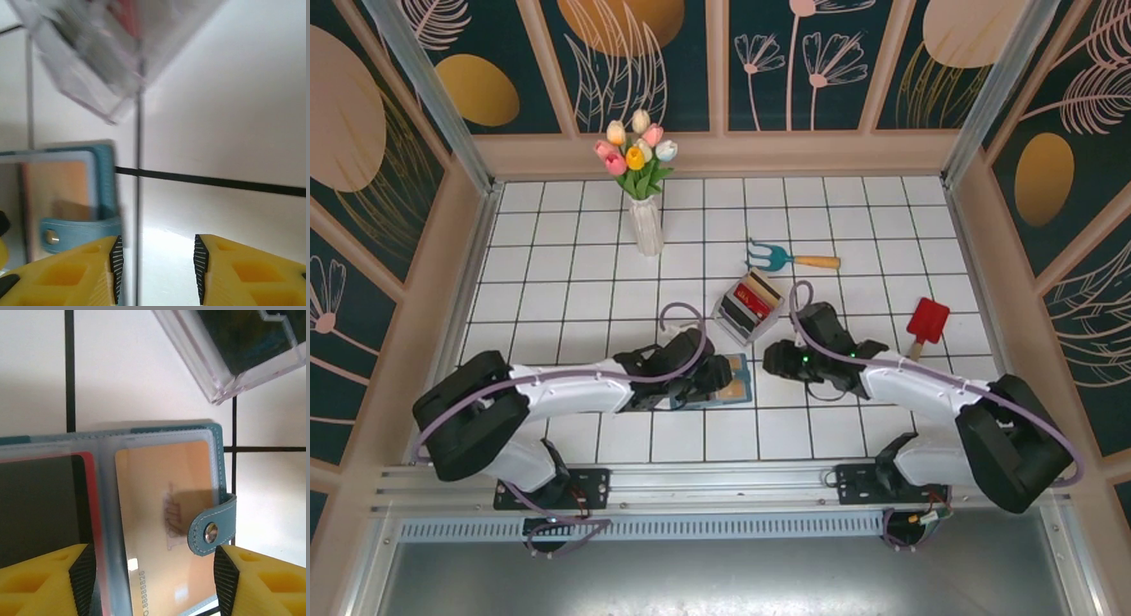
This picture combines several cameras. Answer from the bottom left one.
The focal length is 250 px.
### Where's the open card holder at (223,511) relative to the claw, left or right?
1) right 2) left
1

